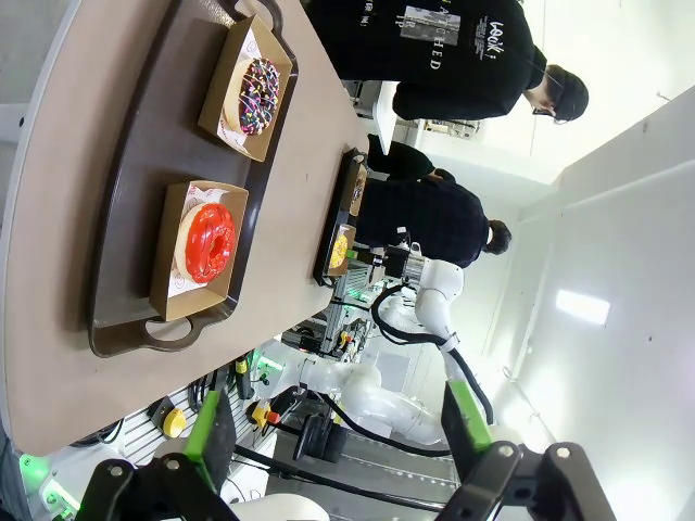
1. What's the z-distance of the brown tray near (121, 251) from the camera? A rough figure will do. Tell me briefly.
Roughly 1 foot.
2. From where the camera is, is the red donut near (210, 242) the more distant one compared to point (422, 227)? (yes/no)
no
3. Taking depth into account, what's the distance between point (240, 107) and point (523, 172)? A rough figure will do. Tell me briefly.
Around 16 feet, point to point.
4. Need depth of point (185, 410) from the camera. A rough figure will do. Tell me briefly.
Approximately 3 feet.
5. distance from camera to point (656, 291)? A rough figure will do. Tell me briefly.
It's about 6 feet away.
